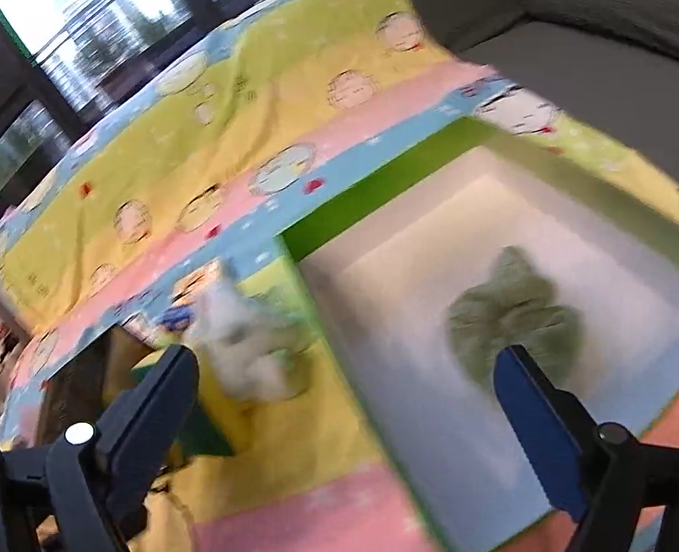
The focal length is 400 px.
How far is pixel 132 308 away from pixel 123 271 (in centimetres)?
11.6

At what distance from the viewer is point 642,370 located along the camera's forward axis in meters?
0.192

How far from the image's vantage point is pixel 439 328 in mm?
286

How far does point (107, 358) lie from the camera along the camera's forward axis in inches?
11.88

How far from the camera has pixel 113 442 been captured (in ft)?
0.233

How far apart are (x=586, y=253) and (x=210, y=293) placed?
0.959 feet

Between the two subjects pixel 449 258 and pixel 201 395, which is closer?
pixel 201 395

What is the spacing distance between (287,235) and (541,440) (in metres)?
0.271

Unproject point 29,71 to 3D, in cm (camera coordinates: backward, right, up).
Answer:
(-86.6, -99.9, 61.5)

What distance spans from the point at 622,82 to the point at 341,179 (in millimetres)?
384

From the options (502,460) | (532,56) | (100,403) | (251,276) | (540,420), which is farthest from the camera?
(532,56)

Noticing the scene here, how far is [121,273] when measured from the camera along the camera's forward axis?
60.6 centimetres

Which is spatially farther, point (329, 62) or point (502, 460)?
point (329, 62)

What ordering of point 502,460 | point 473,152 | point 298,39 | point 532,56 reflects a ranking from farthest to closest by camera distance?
point 298,39
point 532,56
point 473,152
point 502,460

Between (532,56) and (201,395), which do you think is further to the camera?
(532,56)

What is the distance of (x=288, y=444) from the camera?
284 mm

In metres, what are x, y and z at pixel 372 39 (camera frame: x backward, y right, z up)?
(-0.565, 0.051, 0.378)

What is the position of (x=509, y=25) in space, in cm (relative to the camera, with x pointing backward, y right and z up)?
(-59.2, 31.5, 45.9)

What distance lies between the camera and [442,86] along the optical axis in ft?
1.658

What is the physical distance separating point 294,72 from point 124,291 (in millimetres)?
434

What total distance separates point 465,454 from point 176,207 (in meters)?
0.582

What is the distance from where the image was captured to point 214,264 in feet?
1.449

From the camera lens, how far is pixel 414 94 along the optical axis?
523mm
